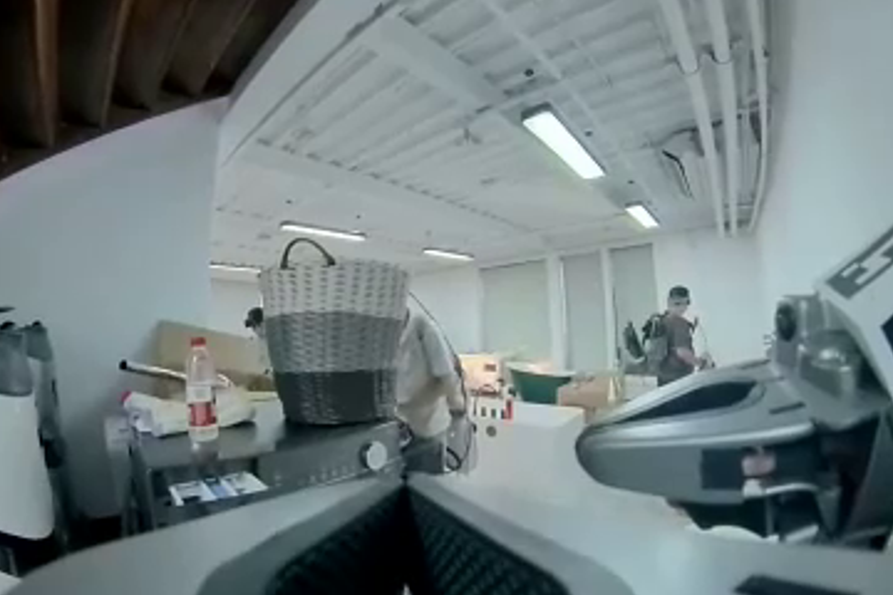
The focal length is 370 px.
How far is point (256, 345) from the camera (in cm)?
212.3
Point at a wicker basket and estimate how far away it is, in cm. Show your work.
Location: (331, 350)
Endpoints: (266, 343), (398, 343)
Size in pixels = 398 − 266 = 132 px
True size ≈ 34.8 cm
Depth = focal length × true size / size in pixels = 370 × 34.8 / 132 = 97.5 cm
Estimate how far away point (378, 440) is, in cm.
85.8
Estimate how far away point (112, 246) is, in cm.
162.7
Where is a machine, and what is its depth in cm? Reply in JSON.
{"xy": [271, 459], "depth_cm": 67.3}
